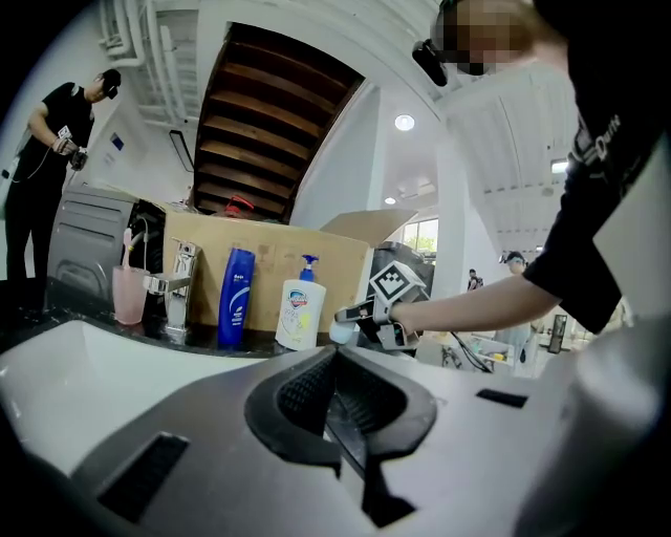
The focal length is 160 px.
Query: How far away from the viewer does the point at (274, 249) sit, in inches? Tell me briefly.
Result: From the lens, the point at (274, 249) is about 13.5 inches away.
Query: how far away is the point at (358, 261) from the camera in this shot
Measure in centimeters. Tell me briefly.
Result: The distance from the camera to the point at (358, 261) is 45.2 centimeters.
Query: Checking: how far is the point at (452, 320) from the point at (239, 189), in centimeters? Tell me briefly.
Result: As the crow flies, the point at (452, 320) to the point at (239, 189) is 253.6 centimeters.
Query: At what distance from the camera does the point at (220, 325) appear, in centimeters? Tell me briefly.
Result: The z-distance from the camera to the point at (220, 325) is 25.0 centimeters.
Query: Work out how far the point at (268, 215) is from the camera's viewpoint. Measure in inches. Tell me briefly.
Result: From where the picture was taken, the point at (268, 215) is about 91.4 inches away.
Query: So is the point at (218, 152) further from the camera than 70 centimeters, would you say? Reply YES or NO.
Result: YES
